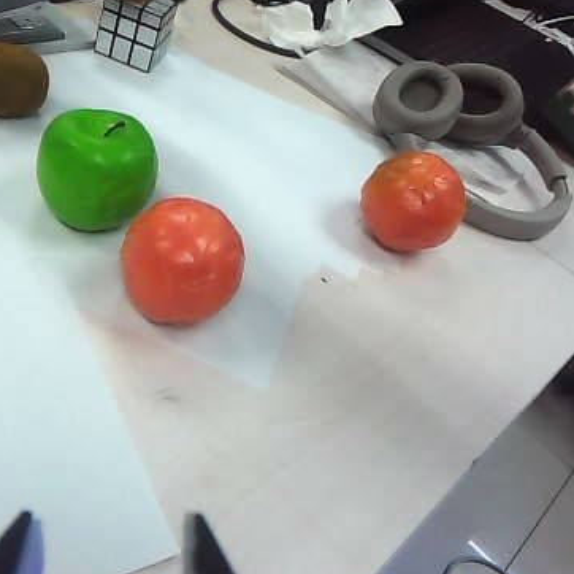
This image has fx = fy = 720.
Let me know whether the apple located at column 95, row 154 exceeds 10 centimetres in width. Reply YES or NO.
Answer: NO
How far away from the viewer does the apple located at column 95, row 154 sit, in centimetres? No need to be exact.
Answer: ~45 centimetres
